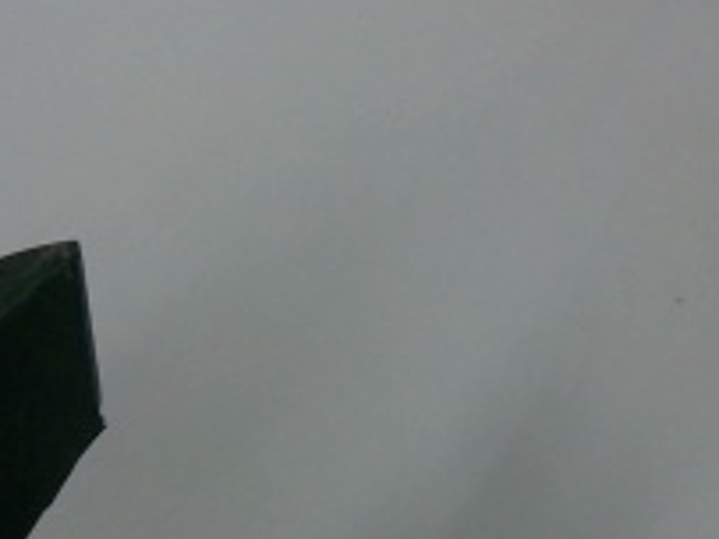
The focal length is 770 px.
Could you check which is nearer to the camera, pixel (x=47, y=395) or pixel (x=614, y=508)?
pixel (x=47, y=395)
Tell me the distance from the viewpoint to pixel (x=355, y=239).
about 0.225 m
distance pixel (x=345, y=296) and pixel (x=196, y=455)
about 0.056 m
